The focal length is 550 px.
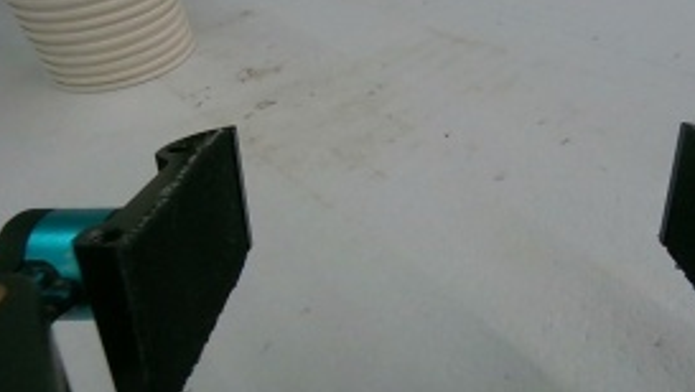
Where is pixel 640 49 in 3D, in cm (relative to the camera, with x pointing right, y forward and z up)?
(13.4, 23.8, 6.7)

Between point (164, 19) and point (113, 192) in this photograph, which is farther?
point (164, 19)

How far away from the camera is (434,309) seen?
5.91 inches

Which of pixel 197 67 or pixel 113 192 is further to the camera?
pixel 197 67

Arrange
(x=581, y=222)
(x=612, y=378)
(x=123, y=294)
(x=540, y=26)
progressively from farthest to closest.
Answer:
(x=540, y=26) → (x=581, y=222) → (x=612, y=378) → (x=123, y=294)

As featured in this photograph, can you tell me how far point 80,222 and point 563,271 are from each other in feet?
0.401

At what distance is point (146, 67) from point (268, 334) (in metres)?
0.172

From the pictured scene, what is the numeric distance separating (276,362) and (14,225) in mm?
76

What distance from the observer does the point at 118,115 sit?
0.836 feet

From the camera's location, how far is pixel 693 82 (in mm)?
213

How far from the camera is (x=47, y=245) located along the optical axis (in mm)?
85

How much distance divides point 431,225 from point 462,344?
4.5cm

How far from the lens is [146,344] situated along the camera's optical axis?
0.076m

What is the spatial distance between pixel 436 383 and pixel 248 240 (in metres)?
0.058

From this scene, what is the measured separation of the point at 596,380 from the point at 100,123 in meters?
0.221

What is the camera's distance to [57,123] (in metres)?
0.256

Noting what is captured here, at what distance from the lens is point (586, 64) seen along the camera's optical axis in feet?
0.770

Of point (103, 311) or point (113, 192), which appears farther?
point (113, 192)

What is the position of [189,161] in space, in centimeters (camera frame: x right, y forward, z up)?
(-2.5, 9.3, 0.6)

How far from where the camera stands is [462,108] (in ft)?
0.727

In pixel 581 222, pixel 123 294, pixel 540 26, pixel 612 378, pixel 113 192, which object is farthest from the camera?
pixel 540 26

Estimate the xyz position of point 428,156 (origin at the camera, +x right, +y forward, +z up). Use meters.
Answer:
(0.031, 0.202, 0.015)

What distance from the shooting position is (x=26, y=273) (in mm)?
81
